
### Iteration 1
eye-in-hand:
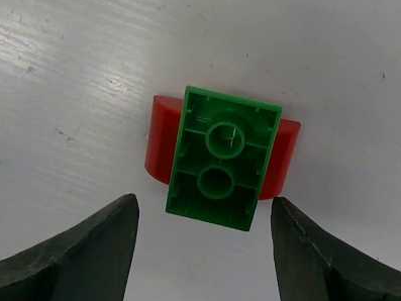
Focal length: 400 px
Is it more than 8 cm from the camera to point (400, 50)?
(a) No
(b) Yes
(b)
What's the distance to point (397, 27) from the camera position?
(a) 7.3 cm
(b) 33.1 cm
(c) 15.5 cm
(c)
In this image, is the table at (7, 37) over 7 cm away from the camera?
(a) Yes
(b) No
(a)

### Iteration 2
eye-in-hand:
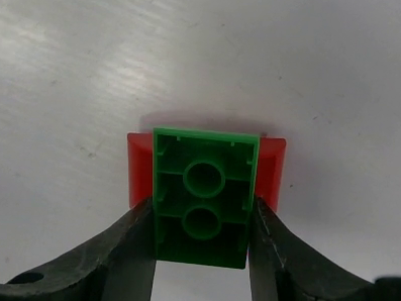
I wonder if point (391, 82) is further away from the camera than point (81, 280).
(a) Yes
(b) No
(a)
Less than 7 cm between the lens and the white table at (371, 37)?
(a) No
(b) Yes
(a)
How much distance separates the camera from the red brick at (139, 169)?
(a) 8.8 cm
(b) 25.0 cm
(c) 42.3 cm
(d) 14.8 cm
(d)

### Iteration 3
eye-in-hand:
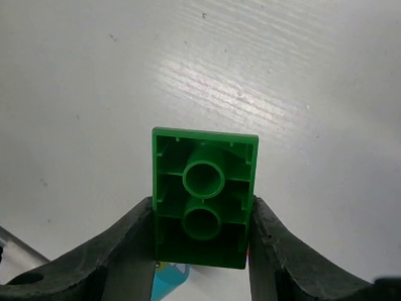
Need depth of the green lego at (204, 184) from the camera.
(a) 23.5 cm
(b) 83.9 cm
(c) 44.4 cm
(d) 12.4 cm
(d)
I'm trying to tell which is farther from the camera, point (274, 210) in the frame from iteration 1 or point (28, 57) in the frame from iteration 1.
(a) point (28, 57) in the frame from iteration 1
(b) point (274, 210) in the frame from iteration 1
(a)

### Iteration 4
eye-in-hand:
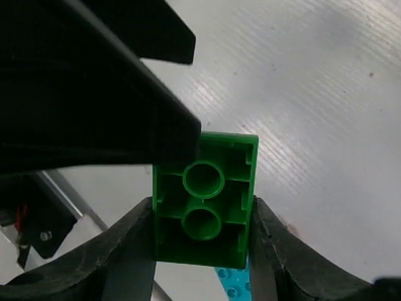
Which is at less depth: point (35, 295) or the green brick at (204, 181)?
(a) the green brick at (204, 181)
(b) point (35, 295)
(b)
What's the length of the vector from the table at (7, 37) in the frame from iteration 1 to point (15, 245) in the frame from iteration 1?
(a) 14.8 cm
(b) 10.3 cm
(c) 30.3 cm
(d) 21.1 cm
(b)
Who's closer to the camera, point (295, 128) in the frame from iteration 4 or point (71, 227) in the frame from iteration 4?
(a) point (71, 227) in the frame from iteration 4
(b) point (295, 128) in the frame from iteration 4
(b)
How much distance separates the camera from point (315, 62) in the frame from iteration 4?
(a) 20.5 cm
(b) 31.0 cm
(b)
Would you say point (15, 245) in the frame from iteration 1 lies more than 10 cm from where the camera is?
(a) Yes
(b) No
(a)
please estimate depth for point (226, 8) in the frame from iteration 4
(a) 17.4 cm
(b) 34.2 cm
(b)
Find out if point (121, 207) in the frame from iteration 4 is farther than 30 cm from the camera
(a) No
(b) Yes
(b)
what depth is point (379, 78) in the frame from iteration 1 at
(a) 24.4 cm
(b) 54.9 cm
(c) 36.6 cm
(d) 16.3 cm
(d)
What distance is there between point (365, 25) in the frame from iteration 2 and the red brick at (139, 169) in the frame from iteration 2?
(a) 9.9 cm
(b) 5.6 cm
(a)
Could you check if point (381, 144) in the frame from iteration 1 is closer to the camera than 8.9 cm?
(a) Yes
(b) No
(b)
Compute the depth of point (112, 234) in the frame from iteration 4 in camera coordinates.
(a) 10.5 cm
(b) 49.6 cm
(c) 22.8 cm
(a)
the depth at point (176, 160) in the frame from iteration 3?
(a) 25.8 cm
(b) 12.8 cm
(b)
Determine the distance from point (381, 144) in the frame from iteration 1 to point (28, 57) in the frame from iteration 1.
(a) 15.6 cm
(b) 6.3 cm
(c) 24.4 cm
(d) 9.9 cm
(a)
